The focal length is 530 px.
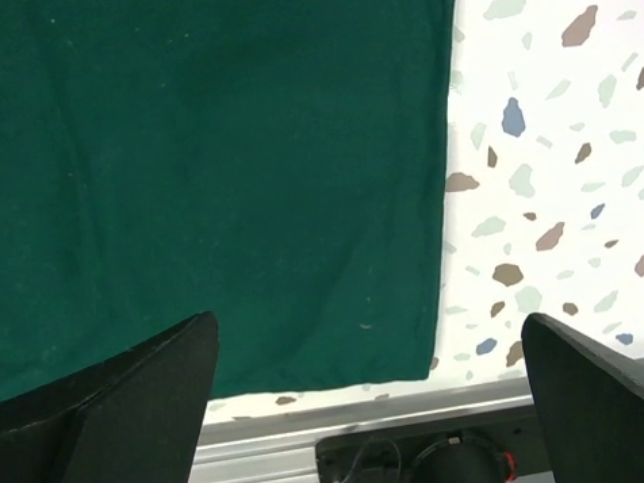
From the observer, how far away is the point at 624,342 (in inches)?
14.31

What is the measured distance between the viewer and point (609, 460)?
9.0 centimetres

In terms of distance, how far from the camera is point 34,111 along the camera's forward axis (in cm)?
25.9

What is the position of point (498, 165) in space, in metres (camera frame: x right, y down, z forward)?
(0.099, -0.043, 0.292)

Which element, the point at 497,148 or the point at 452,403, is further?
the point at 452,403

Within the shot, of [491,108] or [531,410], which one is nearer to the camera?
[491,108]

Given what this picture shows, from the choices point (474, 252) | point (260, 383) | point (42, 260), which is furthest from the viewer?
point (260, 383)

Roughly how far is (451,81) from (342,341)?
16.9 centimetres

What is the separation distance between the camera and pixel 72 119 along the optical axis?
0.262 meters

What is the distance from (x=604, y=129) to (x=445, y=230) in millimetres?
105

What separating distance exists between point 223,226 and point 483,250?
0.154 m

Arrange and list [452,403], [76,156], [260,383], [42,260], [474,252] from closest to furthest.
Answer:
[76,156]
[42,260]
[474,252]
[260,383]
[452,403]

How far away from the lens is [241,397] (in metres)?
0.358

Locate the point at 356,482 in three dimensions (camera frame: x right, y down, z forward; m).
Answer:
(0.026, 0.180, 0.389)

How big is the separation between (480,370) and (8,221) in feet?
0.982

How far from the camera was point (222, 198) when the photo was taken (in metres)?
0.286

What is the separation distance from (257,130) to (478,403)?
9.93 inches

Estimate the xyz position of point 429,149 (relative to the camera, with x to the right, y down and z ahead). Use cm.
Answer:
(5.7, -4.9, 28.1)

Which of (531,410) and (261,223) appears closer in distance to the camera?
(261,223)

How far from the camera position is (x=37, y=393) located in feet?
0.310

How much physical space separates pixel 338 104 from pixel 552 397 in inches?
7.34

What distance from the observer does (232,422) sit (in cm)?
37.0

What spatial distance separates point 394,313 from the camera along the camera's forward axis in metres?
0.330
